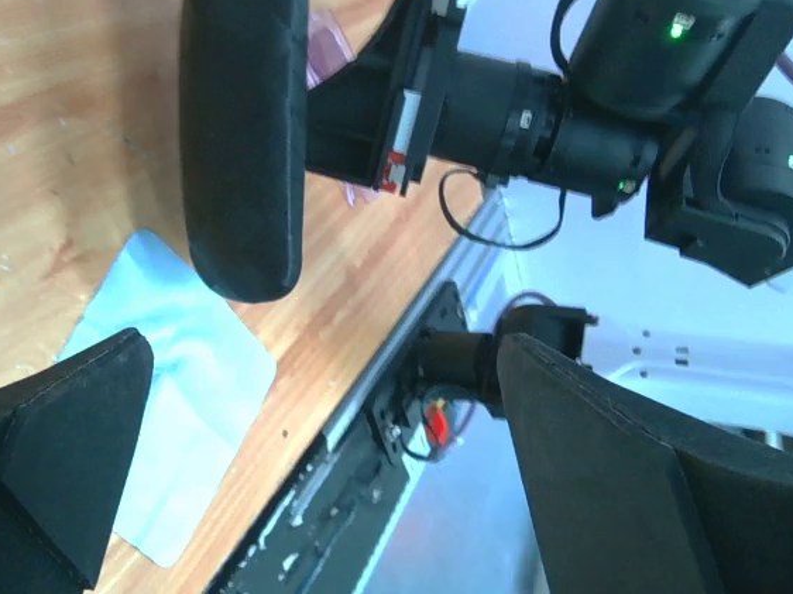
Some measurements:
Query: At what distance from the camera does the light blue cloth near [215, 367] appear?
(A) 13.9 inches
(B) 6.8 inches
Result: A
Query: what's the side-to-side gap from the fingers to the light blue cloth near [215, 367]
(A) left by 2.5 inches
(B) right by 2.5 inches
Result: A
